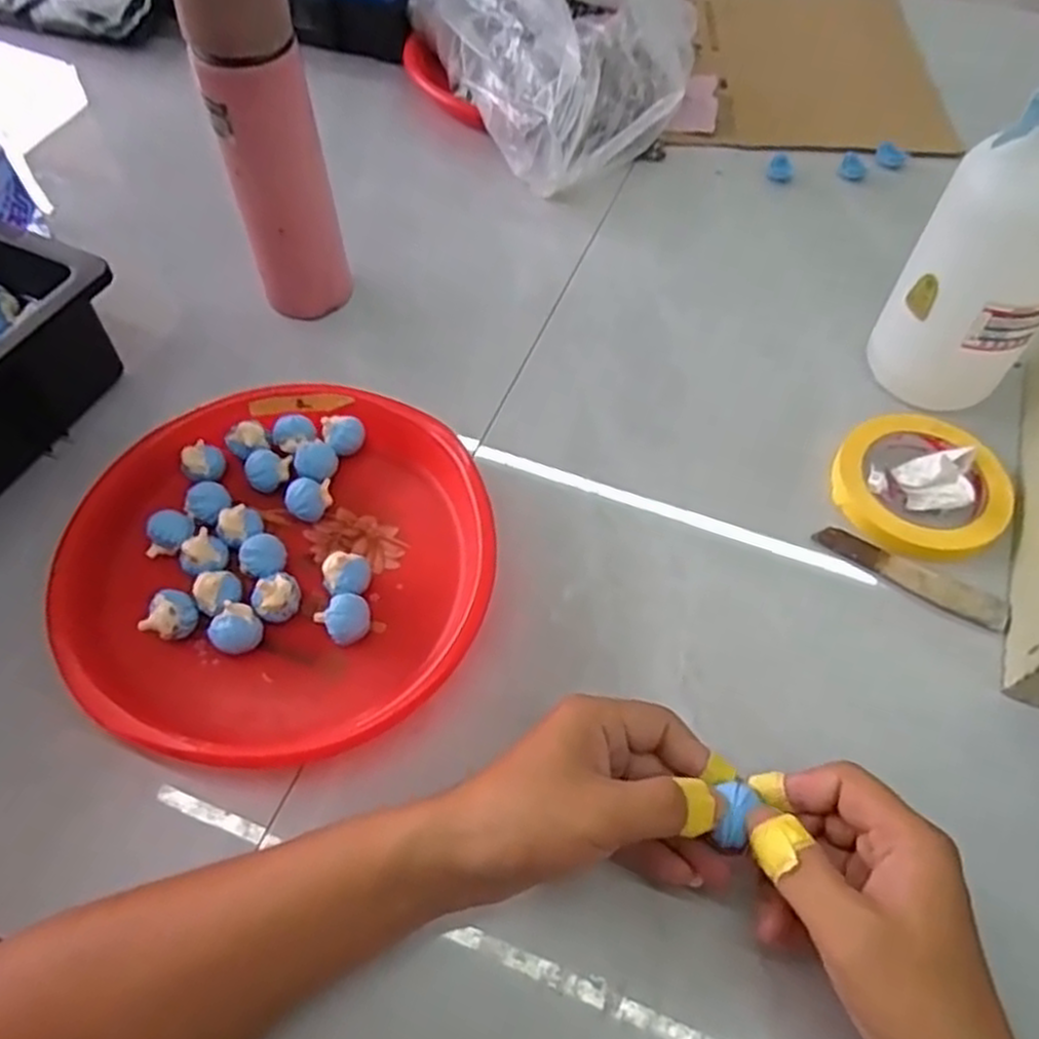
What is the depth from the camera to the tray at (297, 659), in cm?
47.5
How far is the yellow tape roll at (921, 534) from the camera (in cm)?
51.3
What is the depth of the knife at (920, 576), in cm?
48.3
